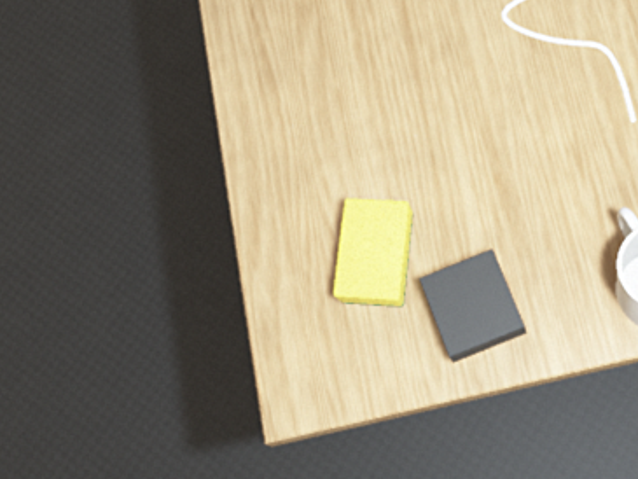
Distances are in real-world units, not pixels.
est. distance point (180,135) to point (259,315): 82.3 centimetres
point (469,284) z-depth: 118.4 centimetres
closest between point (180,135) and point (437,312): point (437,312)
